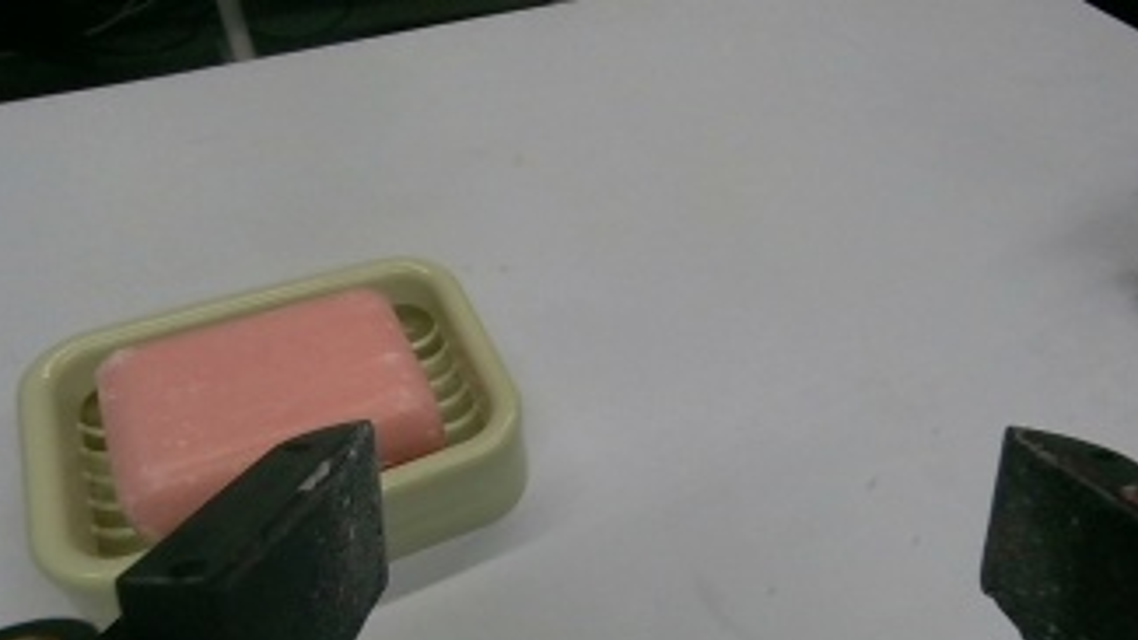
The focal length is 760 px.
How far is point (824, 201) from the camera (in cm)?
33.6
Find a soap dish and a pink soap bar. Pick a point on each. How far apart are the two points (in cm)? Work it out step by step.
Soap dish: at (453, 491), depth ≈ 20.4 cm
Pink soap bar: at (218, 389), depth ≈ 18.8 cm
Gap in the image plane ≈ 6.1 cm
Depth gap = 20.4 - 18.8 = 1.6 cm
Total distance = √(gap in the image plane² + depth gap²) = √(6.1² + 1.6²) = 6.3 cm
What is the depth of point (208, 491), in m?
0.177
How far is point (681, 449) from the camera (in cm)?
24.6
